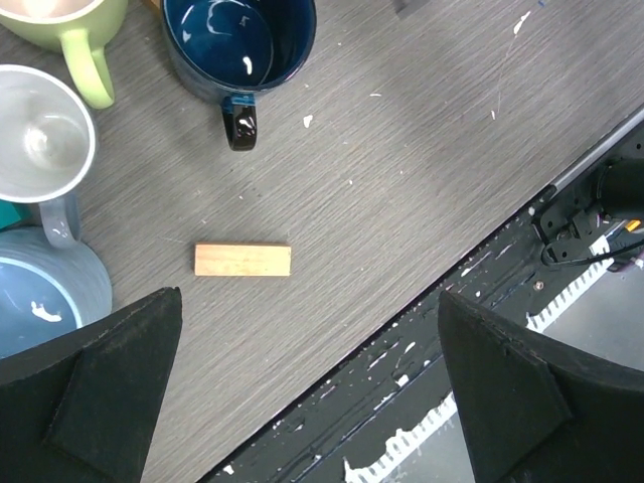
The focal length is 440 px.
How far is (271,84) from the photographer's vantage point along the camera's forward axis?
26.0 centimetres

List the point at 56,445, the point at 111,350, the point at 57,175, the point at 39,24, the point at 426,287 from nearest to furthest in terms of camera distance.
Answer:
the point at 56,445
the point at 111,350
the point at 39,24
the point at 57,175
the point at 426,287

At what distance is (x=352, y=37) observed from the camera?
358mm

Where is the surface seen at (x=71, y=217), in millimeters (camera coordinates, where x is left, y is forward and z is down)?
(151, 259, -14)

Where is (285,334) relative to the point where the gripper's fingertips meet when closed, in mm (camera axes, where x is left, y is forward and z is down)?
(27, 226, 62)

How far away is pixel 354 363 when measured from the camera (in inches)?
15.86

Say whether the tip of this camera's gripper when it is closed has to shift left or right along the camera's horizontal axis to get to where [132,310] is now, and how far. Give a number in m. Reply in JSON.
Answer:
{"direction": "left", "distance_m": 0.046}

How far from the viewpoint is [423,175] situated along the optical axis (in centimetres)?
39.8

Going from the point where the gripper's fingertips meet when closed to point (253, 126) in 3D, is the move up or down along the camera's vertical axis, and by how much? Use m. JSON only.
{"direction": "up", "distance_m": 0.089}

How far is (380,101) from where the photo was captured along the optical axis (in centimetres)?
37.4

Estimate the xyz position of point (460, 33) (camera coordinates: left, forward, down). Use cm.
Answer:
(-12.4, 39.0, -18.6)

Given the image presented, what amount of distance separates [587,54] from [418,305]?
0.308 m

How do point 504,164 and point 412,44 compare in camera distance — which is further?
point 504,164

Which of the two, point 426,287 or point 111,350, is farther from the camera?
point 426,287

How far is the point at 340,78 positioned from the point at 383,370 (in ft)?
0.874

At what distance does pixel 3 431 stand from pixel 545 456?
0.300ft

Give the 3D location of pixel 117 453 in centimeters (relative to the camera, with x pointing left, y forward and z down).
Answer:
(4.8, 10.0, 5.0)

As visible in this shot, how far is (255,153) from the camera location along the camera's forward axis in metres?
0.345

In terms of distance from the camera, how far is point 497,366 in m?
0.101

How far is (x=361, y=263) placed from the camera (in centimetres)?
39.0

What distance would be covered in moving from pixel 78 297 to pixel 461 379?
0.713 feet

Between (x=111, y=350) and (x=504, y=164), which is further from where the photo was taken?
(x=504, y=164)

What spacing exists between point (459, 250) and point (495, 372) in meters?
0.335

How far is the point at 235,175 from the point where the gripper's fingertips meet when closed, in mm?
215

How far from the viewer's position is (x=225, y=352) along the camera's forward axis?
0.360 m

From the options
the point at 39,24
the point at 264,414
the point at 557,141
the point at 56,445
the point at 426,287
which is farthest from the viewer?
the point at 557,141

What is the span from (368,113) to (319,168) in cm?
6.5
